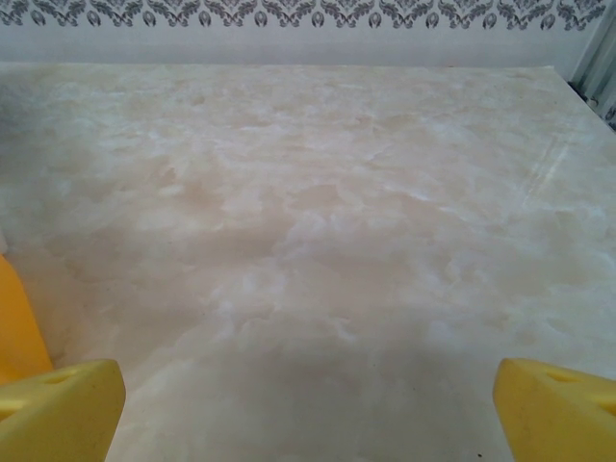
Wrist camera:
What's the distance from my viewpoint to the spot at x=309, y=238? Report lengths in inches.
9.5 inches
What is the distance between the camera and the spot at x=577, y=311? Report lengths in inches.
8.0 inches
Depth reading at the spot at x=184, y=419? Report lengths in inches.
6.6 inches
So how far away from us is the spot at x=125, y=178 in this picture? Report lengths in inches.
11.1 inches
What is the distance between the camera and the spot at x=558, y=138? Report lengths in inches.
12.5 inches
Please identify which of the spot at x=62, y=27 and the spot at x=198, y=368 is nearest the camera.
The spot at x=198, y=368
